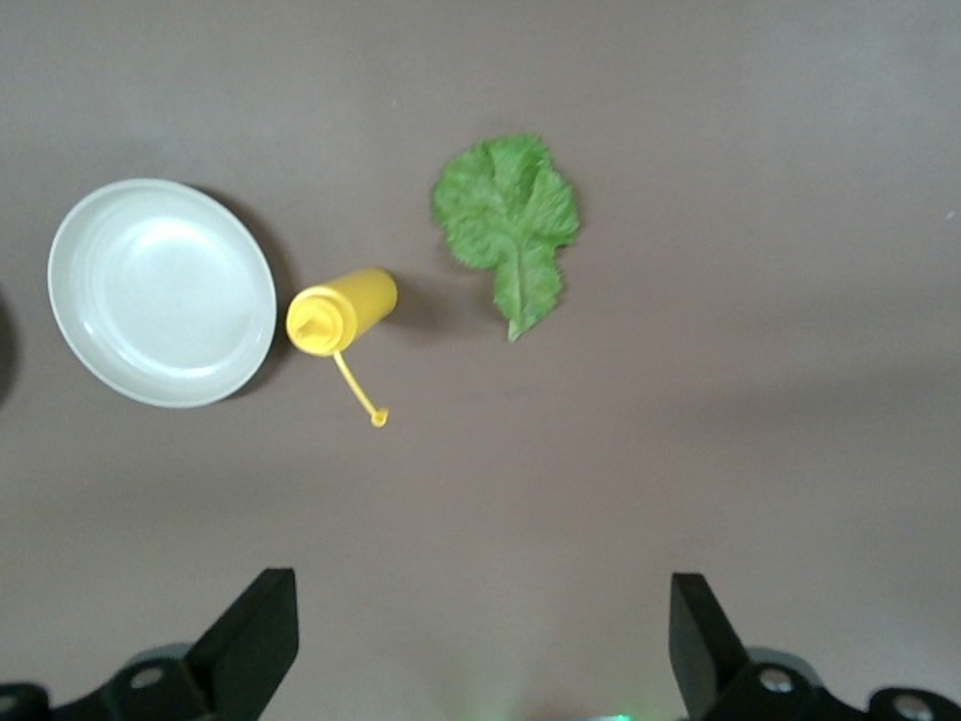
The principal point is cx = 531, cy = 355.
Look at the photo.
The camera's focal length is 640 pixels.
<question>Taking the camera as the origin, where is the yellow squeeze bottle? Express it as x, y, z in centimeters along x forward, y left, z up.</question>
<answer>[43.6, 13.6, 2.9]</answer>
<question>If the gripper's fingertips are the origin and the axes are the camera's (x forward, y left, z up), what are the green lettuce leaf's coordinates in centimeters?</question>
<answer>[37.7, 1.3, 18.7]</answer>
